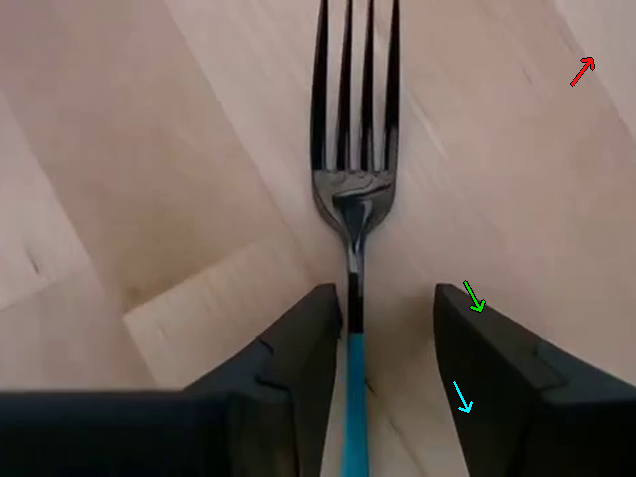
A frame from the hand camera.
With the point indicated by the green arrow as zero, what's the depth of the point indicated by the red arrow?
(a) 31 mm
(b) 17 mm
(a) 31 mm

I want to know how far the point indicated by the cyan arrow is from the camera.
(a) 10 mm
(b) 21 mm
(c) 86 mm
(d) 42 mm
(c) 86 mm

